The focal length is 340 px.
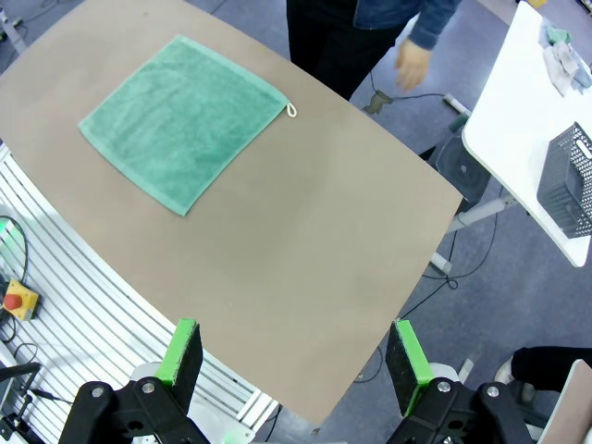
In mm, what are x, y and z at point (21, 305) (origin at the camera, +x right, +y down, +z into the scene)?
(-638, 176, 570)

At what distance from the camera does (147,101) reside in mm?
649

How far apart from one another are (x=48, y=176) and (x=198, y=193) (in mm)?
354

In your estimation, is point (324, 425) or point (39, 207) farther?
point (324, 425)

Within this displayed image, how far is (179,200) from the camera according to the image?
2.014ft

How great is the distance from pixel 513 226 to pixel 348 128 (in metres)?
1.69

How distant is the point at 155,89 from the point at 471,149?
2.575 ft

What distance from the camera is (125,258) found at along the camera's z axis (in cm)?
57.3

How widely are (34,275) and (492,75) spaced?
1.43 m

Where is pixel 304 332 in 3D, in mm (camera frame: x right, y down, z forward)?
(14, 190, 599)

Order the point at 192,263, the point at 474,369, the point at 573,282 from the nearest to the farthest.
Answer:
the point at 192,263
the point at 474,369
the point at 573,282

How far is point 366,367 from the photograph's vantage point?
149.5 cm

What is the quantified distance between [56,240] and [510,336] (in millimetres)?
2192

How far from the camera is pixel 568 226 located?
74.6 centimetres

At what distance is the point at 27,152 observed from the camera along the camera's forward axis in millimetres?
576

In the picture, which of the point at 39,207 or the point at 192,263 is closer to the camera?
the point at 192,263

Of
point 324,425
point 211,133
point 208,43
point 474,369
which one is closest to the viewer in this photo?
point 211,133

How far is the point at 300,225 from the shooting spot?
0.64 m

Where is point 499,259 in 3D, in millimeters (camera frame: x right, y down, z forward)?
(1206, 178, 1748)

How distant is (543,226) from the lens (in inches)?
30.63

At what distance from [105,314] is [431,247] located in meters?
0.75

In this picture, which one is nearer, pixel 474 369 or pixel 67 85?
pixel 67 85

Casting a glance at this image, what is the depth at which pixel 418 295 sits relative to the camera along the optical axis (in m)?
1.61
